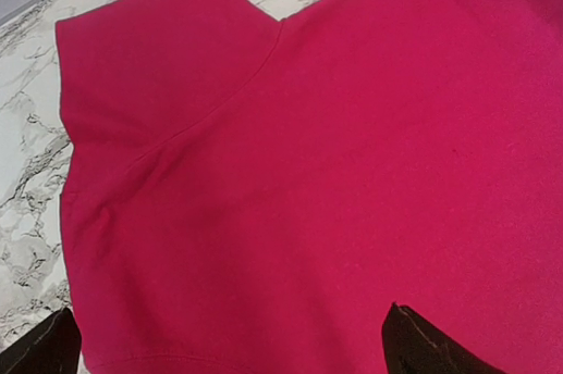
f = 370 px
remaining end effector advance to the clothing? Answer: 13.7 centimetres.
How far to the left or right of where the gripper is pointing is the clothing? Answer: Right by 3.2 centimetres.
